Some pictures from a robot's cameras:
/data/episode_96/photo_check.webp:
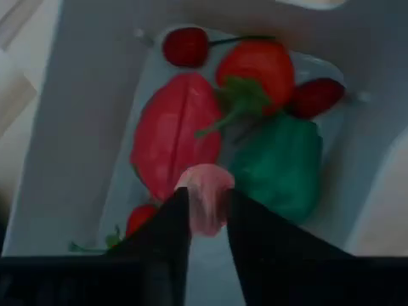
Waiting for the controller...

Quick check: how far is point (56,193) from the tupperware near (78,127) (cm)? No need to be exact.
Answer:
3 centimetres
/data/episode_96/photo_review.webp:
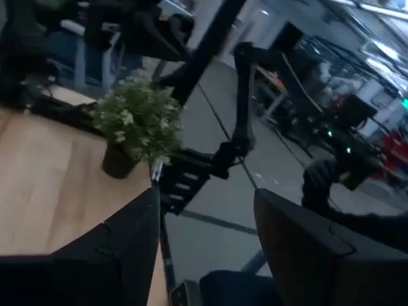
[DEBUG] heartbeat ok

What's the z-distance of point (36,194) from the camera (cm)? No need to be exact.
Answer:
46 centimetres
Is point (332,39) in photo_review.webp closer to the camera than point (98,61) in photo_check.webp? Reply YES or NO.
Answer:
NO
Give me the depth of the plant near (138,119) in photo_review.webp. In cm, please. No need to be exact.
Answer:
51 centimetres
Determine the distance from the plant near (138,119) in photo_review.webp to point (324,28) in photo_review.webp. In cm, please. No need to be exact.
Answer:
573 centimetres
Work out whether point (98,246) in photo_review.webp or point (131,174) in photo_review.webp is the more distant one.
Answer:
point (131,174) in photo_review.webp
